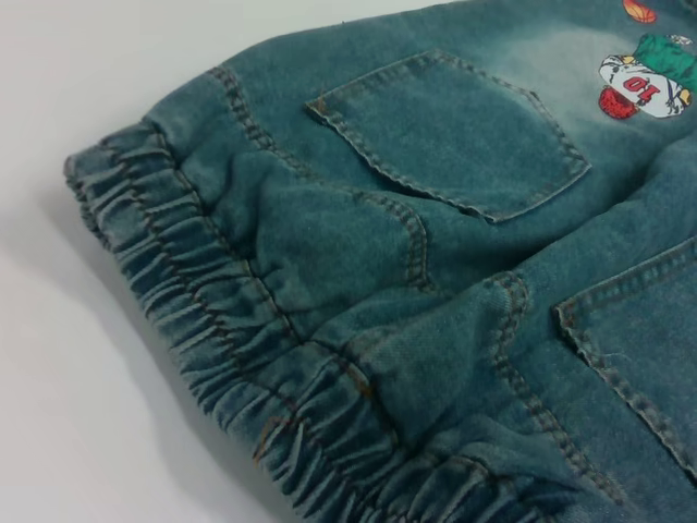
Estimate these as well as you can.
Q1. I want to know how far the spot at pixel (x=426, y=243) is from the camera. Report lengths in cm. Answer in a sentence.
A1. The estimated depth of the spot at pixel (x=426, y=243) from the camera is 26.8 cm.

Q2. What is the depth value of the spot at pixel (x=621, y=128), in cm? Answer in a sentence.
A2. From the viewpoint of this photo, the spot at pixel (x=621, y=128) is 38.1 cm away.

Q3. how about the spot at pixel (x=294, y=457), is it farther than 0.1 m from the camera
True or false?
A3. True

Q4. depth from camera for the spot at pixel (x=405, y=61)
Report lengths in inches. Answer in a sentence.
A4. Relative to the camera, the spot at pixel (x=405, y=61) sits at a depth of 14.4 in.

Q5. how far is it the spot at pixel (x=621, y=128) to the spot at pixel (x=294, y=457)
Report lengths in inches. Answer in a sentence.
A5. Measured in 3D, the distance from the spot at pixel (x=621, y=128) to the spot at pixel (x=294, y=457) is 11.1 in.

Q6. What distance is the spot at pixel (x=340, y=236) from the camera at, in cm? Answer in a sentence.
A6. Relative to the camera, the spot at pixel (x=340, y=236) sits at a depth of 25.3 cm.

